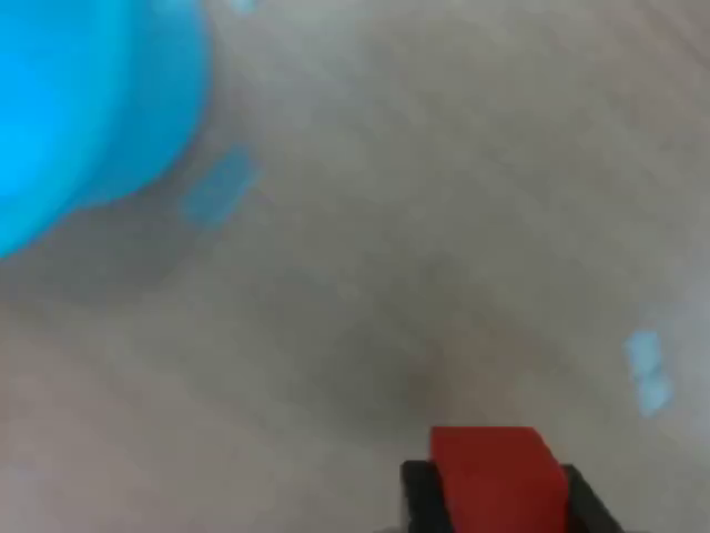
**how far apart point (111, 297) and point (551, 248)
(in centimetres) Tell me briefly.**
It comes to 12.2cm.

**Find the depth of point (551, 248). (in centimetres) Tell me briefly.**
Point (551, 248) sits about 18.2cm away.

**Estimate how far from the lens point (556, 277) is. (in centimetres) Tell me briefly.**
18.3cm from the camera.

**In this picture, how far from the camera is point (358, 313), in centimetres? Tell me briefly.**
Around 18.9cm.

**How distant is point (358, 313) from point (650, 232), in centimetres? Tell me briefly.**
About 8.0cm apart.

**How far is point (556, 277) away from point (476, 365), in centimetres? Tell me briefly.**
It comes to 3.3cm.

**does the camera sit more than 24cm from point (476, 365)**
no

